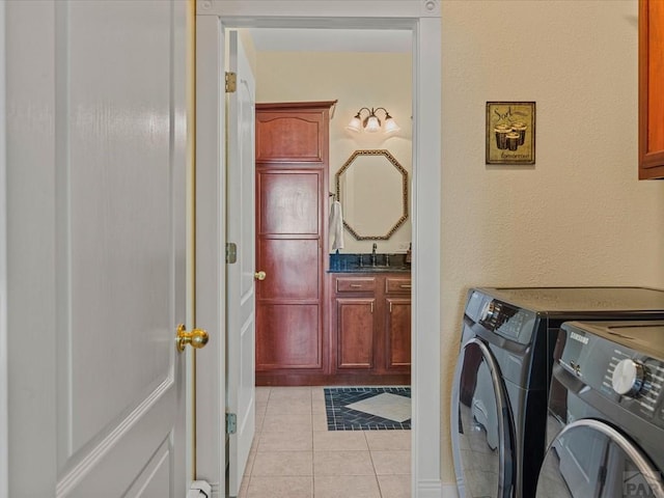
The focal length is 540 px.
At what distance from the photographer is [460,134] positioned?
7.06 ft

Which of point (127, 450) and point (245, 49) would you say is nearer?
point (127, 450)

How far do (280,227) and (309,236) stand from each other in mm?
236

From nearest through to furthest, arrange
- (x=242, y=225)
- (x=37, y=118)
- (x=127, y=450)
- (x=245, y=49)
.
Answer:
1. (x=37, y=118)
2. (x=127, y=450)
3. (x=242, y=225)
4. (x=245, y=49)

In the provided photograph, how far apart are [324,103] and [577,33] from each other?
2265 mm

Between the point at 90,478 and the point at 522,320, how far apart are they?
114 cm

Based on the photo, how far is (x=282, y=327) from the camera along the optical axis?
418cm

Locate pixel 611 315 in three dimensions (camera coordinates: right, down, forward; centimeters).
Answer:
(75, 18, 144)

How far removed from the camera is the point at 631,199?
2193mm

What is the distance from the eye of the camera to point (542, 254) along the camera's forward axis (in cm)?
218

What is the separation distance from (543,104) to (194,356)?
5.62 feet

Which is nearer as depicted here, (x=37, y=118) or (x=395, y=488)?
(x=37, y=118)

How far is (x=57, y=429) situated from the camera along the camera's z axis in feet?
2.10

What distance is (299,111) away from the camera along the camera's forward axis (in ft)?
13.7

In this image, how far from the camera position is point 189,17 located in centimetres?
200

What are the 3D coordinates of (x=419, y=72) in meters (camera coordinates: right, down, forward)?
(0.35, -0.70, 2.11)

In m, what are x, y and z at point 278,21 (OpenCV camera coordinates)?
(-0.21, -0.90, 2.11)

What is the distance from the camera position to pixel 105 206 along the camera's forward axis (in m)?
0.79

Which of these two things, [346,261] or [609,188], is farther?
[346,261]

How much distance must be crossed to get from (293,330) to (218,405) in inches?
81.3

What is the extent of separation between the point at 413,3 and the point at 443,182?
705 millimetres

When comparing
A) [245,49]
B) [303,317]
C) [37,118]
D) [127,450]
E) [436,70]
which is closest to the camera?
[37,118]

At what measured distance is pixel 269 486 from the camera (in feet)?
8.29
